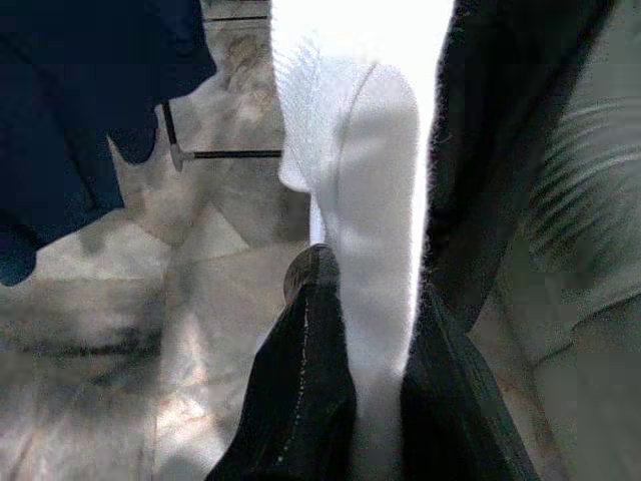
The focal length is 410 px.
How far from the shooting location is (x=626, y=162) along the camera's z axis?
455 mm

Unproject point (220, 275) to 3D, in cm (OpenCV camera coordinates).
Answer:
(-20.4, 8.0, 83.3)

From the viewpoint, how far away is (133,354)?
2.440ft

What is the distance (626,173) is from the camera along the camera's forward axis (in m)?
0.45

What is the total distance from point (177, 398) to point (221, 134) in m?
0.66

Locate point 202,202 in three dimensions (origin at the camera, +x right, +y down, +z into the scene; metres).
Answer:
(-0.271, -0.078, 0.934)

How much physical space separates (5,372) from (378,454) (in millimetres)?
902

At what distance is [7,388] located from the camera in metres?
0.71

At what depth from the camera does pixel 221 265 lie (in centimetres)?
84.4

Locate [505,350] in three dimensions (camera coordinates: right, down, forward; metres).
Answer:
(0.353, 0.216, 0.760)

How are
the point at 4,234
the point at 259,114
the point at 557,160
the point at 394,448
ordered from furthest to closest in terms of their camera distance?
the point at 259,114
the point at 557,160
the point at 4,234
the point at 394,448

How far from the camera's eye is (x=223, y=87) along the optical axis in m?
1.17

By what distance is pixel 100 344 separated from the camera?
752mm

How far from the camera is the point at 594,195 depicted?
0.46 m

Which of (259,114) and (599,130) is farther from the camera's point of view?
(259,114)

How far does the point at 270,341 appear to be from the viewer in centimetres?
6.6

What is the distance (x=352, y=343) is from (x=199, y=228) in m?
0.88

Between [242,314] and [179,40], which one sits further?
[242,314]

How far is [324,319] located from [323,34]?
0.05 metres

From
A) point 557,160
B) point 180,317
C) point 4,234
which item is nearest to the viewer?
point 4,234

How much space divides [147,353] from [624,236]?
2.469 ft

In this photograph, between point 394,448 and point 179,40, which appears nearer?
point 394,448

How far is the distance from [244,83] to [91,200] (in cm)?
84.9
